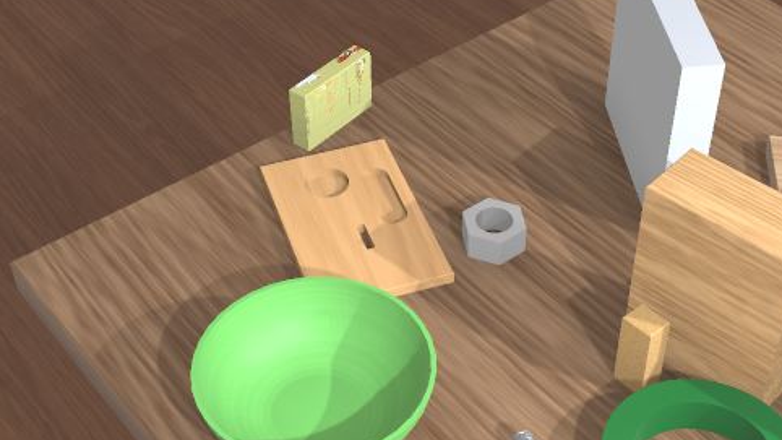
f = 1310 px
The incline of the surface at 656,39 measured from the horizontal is 90°.
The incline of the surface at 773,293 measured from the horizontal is 90°.
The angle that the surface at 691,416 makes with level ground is 90°.
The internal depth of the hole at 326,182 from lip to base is 7 millimeters.
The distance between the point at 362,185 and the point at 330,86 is 79 millimeters.
